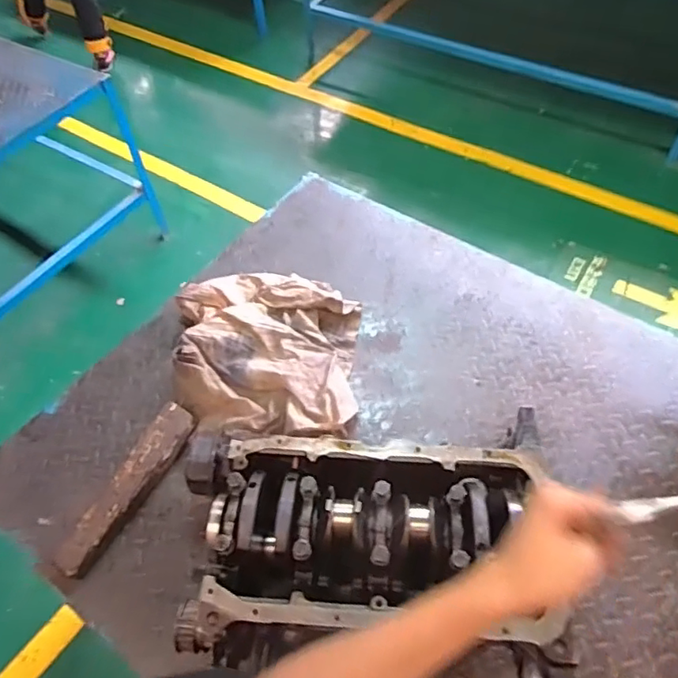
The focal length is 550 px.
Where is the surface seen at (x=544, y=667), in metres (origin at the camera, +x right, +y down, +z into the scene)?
(0.221, 0.353, 0.590)

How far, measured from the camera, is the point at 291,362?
106.7 centimetres

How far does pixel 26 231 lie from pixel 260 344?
1.530 m

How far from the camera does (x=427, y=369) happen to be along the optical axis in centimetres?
110.4

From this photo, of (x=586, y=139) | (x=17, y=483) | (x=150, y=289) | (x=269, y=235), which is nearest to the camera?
(x=17, y=483)

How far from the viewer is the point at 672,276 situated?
201.0cm

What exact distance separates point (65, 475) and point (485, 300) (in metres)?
0.912

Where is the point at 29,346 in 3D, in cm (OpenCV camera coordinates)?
(-111.2, 2.7, 197.4)

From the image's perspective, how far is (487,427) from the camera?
3.339 feet

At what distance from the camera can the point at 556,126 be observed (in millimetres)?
2516

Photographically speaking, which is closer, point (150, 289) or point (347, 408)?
point (347, 408)

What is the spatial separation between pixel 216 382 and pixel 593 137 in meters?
2.175

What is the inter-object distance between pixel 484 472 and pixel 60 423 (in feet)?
2.662

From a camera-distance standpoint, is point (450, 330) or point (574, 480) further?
point (450, 330)

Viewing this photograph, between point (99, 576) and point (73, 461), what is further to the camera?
point (73, 461)

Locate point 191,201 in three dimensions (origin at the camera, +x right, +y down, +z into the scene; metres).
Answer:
(-0.593, -0.552, 2.210)

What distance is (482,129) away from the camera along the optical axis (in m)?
2.622

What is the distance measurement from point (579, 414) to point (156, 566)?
802mm

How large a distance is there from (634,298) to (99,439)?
179.1cm

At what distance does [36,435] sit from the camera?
107.1 cm

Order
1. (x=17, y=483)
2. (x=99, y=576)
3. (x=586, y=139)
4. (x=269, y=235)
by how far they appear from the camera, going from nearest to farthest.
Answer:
(x=99, y=576) → (x=17, y=483) → (x=269, y=235) → (x=586, y=139)

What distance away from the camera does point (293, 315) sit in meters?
1.139

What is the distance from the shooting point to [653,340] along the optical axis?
3.574 ft
